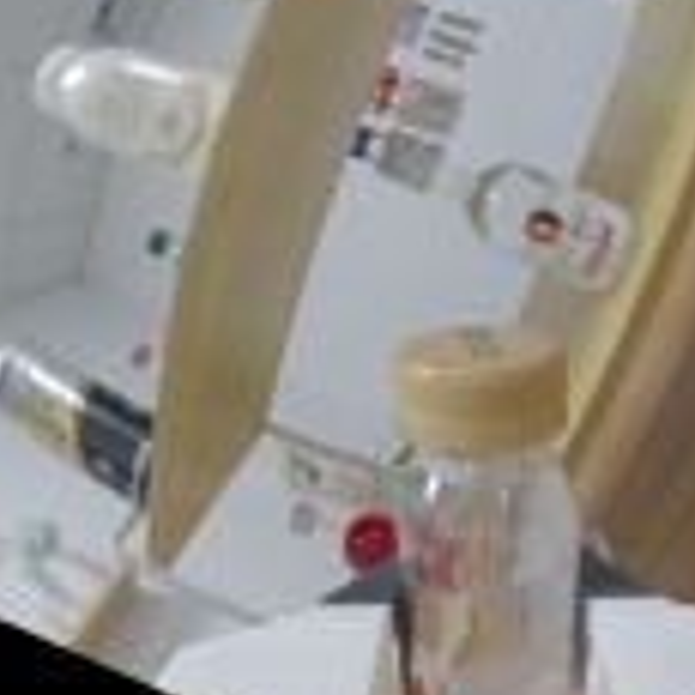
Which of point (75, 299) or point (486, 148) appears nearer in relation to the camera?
point (486, 148)

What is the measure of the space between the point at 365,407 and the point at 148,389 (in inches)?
36.27

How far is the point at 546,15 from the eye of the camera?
162.5 centimetres

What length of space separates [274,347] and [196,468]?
0.406 feet

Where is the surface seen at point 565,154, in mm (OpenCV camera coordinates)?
(802, -734, 1779)

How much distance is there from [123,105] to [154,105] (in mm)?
18

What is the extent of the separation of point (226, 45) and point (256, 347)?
209.3 centimetres

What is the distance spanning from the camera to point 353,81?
0.942 ft

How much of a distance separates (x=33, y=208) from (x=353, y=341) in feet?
4.926

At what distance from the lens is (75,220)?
2180 mm

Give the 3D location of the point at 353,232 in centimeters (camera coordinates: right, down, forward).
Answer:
(1.5, -44.8, 205.2)

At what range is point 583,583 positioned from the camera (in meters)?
0.101

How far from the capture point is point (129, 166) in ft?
7.183

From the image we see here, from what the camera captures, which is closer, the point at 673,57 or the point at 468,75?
the point at 673,57

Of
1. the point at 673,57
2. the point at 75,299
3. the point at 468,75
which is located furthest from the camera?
the point at 75,299

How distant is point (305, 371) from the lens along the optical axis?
2.274 metres

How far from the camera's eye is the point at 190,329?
0.218m

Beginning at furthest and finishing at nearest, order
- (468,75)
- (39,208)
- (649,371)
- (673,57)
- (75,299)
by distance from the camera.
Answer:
(75,299) > (39,208) > (468,75) > (649,371) > (673,57)

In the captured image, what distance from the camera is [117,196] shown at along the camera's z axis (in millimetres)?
2245

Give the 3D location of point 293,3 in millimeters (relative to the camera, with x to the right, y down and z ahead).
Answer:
(-28, -126, 167)

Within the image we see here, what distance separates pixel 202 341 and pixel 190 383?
0.020 m

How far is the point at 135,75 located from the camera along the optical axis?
208 mm

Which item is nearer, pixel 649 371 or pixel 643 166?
pixel 643 166
